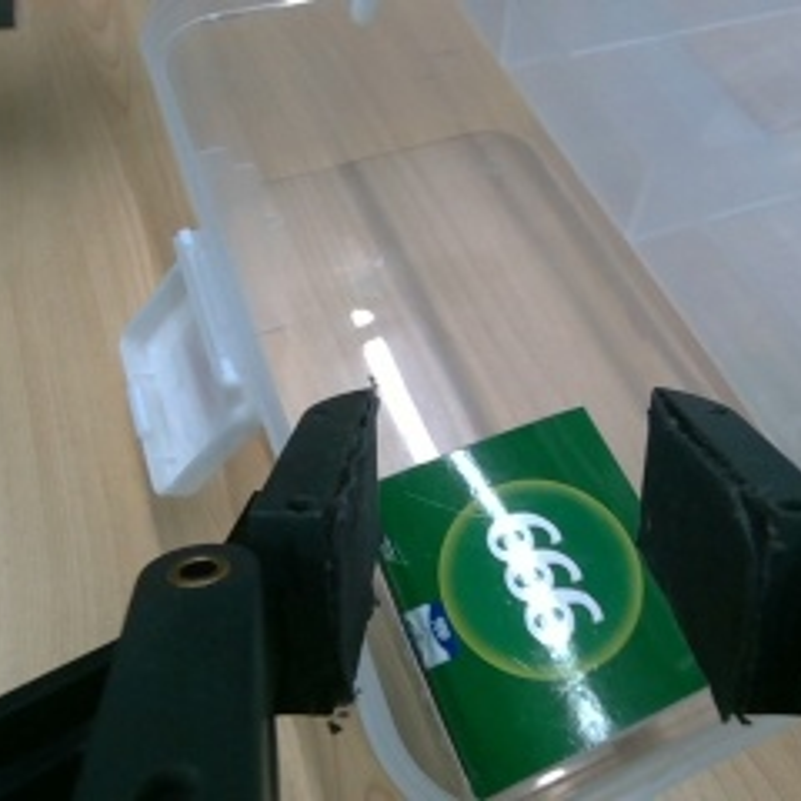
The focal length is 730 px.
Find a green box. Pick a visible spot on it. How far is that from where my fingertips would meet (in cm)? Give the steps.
Where the fingertips would meet: pixel (510, 442), depth ≈ 11.2 cm
Green box: pixel (539, 625), depth ≈ 18.5 cm
Ahead = object depth - fingertip depth = 18.5 - 11.2 = 7.3 cm
Right of the fingertips ≈ 1.3 cm
Down from the fingertips ≈ 5.1 cm
Distance = √(ahead² + right² + down²) = √(7.3² + 1.3² + 5.1²) = 9.0 cm
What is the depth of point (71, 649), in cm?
24.9
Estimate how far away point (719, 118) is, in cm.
42.5
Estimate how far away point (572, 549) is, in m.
0.20
